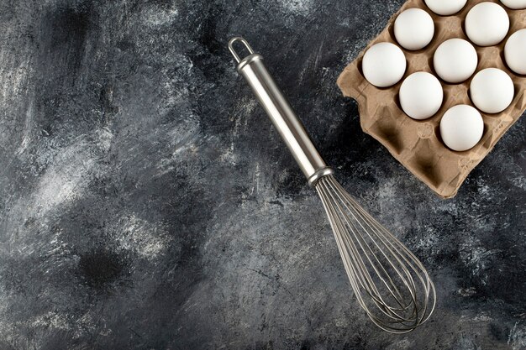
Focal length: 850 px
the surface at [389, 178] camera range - 854 millimetres
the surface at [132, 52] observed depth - 874 millimetres
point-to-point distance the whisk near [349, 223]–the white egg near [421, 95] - 143 millimetres
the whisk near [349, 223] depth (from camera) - 811 millimetres
